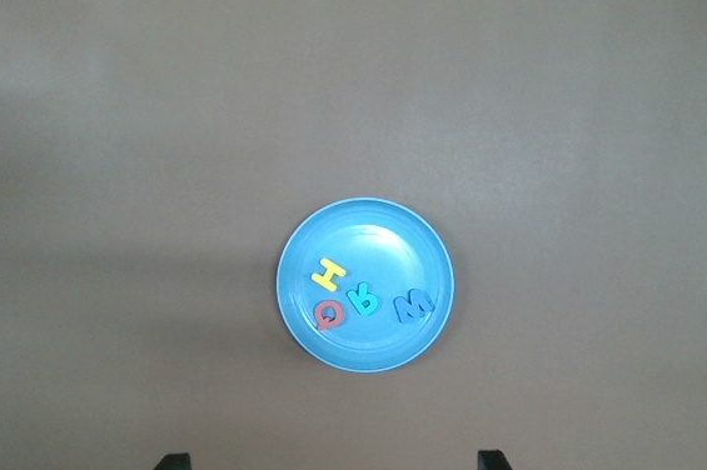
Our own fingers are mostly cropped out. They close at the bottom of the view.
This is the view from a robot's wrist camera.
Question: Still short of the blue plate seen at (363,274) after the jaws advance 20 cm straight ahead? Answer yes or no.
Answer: Yes

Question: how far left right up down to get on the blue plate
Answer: Right by 0.9 cm, up by 2.2 cm

